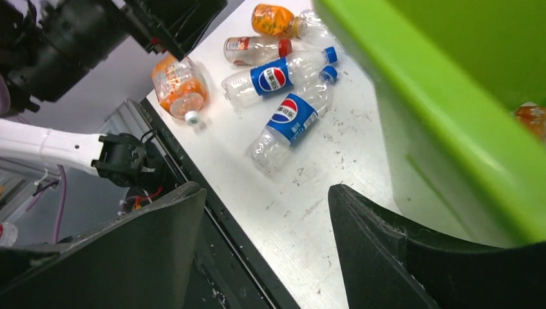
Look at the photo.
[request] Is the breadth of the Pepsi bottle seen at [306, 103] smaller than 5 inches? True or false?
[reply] true
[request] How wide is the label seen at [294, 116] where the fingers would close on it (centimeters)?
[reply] 6.2 centimeters
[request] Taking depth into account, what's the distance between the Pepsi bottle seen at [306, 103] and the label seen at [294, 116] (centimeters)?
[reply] 3.4 centimeters
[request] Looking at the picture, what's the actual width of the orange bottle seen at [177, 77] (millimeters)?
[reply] 110 millimeters
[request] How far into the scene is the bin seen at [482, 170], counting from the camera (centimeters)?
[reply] 7.1 centimeters
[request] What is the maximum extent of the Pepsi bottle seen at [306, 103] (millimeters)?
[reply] 236 millimeters
